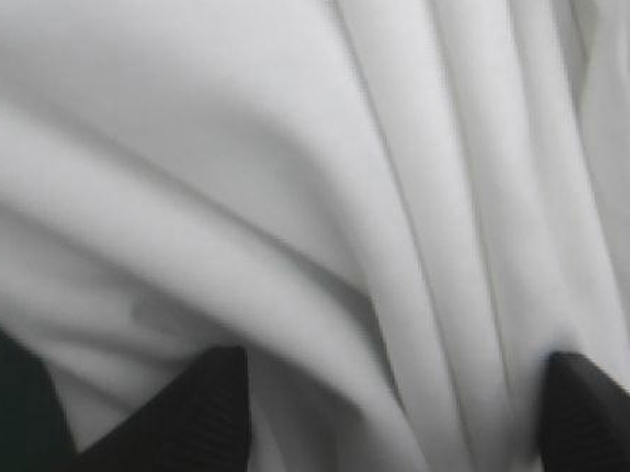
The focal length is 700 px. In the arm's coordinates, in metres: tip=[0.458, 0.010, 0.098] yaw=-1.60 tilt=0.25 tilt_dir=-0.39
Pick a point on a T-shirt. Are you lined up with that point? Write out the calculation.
T-shirt: at (363, 120)
Where the gripper would land: (397, 400)
Offset right in the image ≈ -0.006 m
Offset up in the image ≈ 0.049 m
Image right, in the arm's axes = (cos(yaw), sin(yaw)) = (cos(-1.60), sin(-1.60)) = (-0.029, -1.000)
Image up, in the arm's axes = (-sin(yaw), cos(yaw)) = (1.000, -0.029)
Move = offset right · image right + offset up · image up = -0.006 · (-0.029, -1.000) + 0.049 · (1.000, -0.029) = (0.049, 0.005) m
Target = tip + move = (0.458, 0.010) + (0.049, 0.005) = (0.507, 0.015) m
Length of the move = √(0.049² + 0.005²) = 0.049 m
Lined up (within 0.02 m)? 0.049 ≥ 0.02, so no
